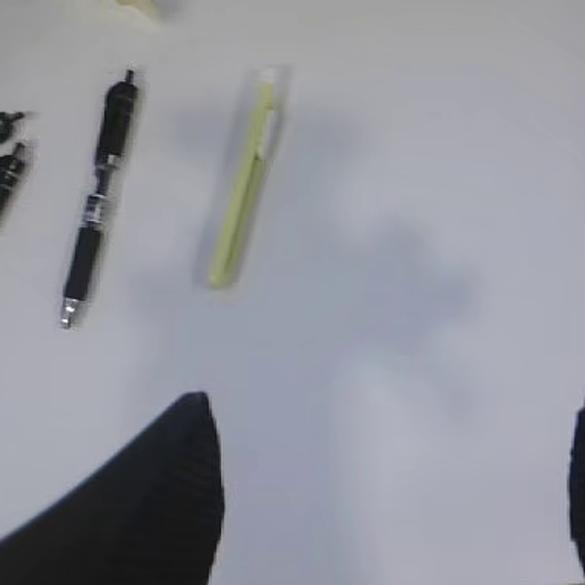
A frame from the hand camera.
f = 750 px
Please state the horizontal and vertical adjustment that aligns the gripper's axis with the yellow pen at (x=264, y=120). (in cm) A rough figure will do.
Left by 6 cm and down by 3 cm
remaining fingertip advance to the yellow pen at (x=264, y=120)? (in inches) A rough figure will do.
Around 12 in
